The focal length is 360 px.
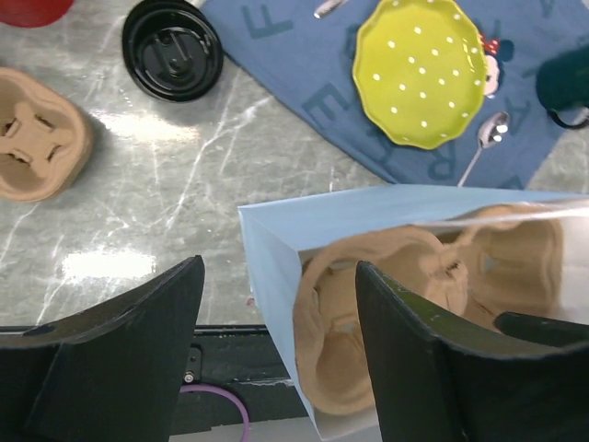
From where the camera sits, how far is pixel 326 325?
0.237 metres

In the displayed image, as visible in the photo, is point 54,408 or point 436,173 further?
point 436,173

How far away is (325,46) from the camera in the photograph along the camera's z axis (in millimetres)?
442

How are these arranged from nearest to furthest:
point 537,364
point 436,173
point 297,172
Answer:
point 537,364
point 297,172
point 436,173

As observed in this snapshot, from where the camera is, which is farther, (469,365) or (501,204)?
(501,204)

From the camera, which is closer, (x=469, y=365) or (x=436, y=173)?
(x=469, y=365)

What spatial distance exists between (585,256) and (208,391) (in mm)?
411

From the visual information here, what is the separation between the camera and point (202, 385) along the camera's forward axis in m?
0.437

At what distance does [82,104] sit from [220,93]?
0.488 ft

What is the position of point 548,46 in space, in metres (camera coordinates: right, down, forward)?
(0.379, -0.263, 0.530)

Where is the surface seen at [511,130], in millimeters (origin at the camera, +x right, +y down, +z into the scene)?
(322, -138, 527)

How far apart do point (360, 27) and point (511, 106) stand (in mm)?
258

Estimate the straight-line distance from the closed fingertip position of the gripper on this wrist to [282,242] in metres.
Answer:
0.062

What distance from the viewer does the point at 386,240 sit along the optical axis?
7.74 inches

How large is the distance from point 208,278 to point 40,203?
0.651 ft

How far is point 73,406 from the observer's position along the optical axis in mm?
65

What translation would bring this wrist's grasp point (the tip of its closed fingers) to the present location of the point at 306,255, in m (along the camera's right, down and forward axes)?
(0.012, -0.002, 0.033)

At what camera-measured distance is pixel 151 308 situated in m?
0.096

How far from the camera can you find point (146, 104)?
40.2cm

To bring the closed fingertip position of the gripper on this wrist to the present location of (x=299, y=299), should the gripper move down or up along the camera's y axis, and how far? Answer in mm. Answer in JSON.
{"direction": "down", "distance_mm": 21}

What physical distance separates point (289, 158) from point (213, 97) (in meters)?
0.115

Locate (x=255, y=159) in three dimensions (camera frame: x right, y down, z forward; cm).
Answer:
(-4.6, -7.7, 43.9)

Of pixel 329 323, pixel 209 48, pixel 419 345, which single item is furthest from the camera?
pixel 209 48

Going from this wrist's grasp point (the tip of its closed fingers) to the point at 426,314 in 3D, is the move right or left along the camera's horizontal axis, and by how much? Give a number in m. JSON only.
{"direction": "right", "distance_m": 0.039}

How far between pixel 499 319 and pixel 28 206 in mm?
448

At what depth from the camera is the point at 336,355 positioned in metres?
0.225

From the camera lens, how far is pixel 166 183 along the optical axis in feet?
1.364
